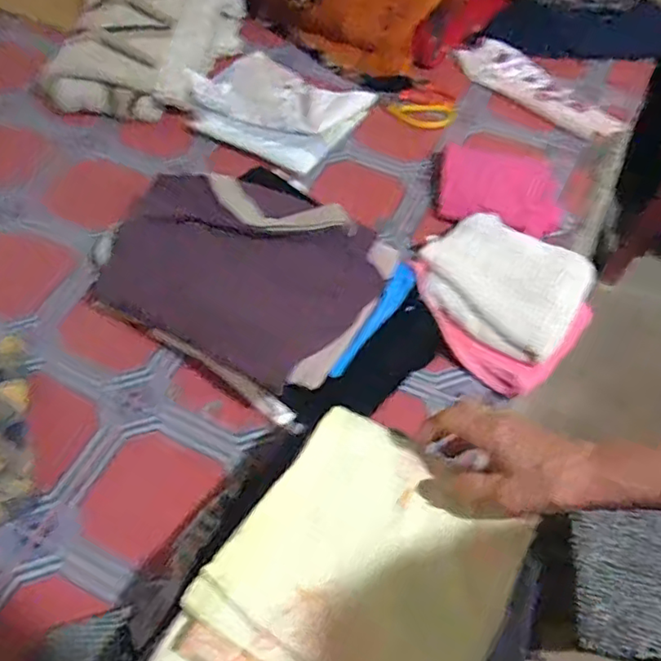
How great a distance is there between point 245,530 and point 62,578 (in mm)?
236

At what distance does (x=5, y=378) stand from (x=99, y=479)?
148 mm

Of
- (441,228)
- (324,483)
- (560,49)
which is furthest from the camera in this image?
(560,49)

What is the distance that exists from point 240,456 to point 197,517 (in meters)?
0.078

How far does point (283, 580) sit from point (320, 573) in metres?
0.028

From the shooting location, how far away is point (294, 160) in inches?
34.76

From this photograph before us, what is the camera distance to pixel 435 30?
42.03 inches

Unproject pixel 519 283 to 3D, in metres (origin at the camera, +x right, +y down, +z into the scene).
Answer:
(0.224, -0.056, 0.701)

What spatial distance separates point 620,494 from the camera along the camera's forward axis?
386 millimetres

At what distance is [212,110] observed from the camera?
0.942 m

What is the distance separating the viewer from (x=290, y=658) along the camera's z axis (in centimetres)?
40.0

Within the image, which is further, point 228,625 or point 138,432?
point 138,432

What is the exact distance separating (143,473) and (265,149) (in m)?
0.517

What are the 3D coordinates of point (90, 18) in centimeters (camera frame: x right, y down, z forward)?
(-40.5, -52.8, 100.0)

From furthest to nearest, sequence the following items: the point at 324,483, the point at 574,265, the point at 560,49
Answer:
the point at 560,49, the point at 574,265, the point at 324,483

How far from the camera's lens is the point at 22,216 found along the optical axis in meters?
0.830

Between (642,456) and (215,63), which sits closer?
(642,456)

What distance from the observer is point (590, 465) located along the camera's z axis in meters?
0.398

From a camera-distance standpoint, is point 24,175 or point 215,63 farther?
point 215,63

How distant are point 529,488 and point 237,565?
0.220 meters

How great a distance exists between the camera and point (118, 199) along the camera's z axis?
2.717ft

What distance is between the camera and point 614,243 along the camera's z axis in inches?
63.98

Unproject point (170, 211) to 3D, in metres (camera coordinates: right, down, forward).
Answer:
(-0.194, -0.145, 0.719)
